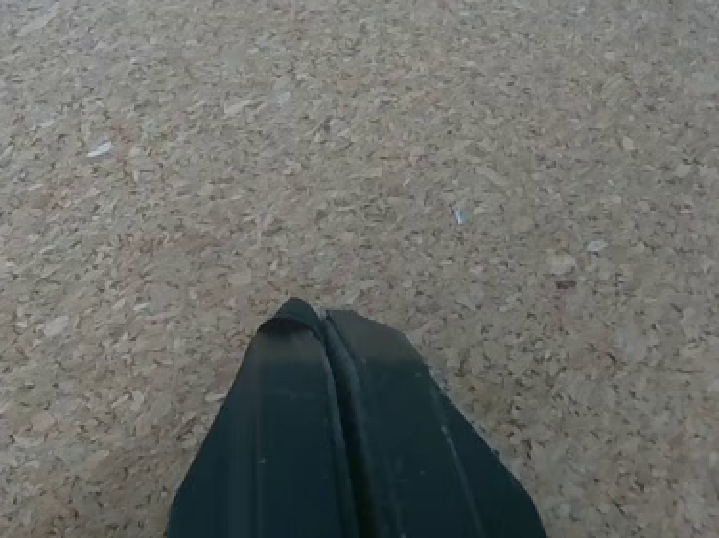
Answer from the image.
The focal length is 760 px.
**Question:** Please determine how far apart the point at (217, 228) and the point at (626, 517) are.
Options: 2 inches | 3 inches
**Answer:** 3 inches

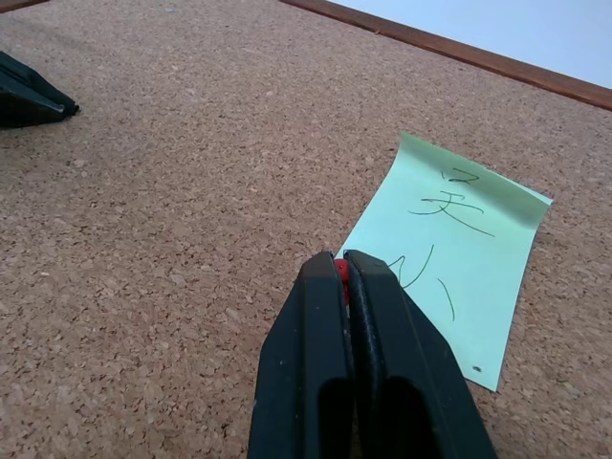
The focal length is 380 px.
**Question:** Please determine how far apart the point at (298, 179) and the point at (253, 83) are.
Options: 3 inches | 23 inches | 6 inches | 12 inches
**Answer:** 3 inches

